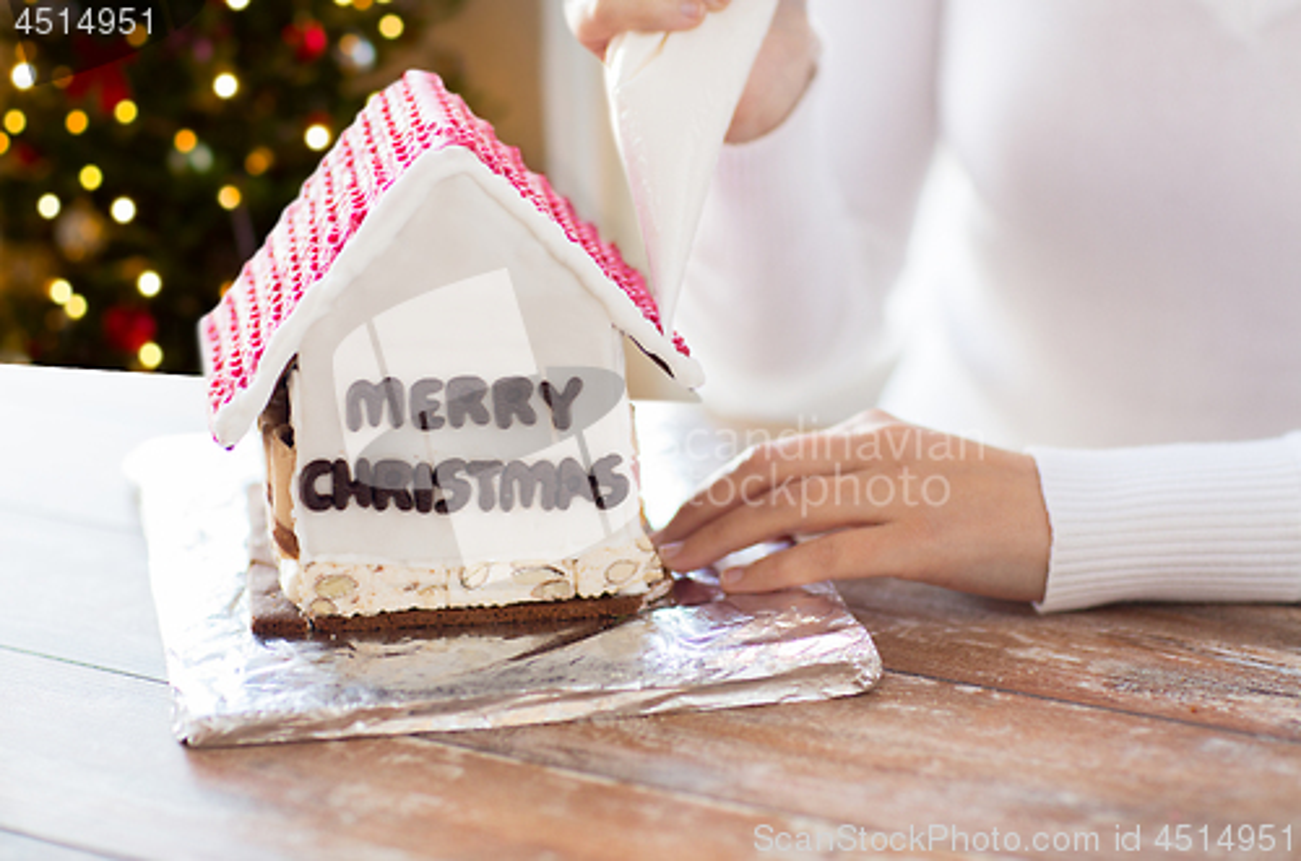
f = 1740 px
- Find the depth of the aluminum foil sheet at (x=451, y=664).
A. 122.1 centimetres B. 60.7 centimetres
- B.
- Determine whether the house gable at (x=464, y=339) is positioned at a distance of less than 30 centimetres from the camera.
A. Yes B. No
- B.
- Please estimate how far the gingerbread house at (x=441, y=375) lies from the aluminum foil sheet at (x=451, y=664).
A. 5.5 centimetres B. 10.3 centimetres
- B.
